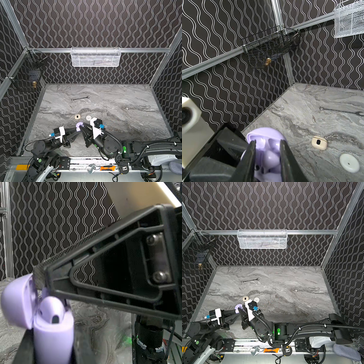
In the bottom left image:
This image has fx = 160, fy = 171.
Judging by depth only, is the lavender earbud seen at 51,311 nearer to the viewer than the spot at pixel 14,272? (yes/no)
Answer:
yes
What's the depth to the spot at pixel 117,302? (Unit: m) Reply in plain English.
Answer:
The distance from the camera to the spot at pixel 117,302 comes out to 0.108m.
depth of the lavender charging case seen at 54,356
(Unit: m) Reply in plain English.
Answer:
The camera sees the lavender charging case seen at 54,356 at a depth of 0.074m.
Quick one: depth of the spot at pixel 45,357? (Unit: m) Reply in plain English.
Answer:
In camera coordinates, the spot at pixel 45,357 has a depth of 0.074m.
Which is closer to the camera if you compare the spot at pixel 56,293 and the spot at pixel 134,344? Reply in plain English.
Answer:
Looking at the spot at pixel 56,293 and the spot at pixel 134,344, what sits nearer the lens is the spot at pixel 56,293.
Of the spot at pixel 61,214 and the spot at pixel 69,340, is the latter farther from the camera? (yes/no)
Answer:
no
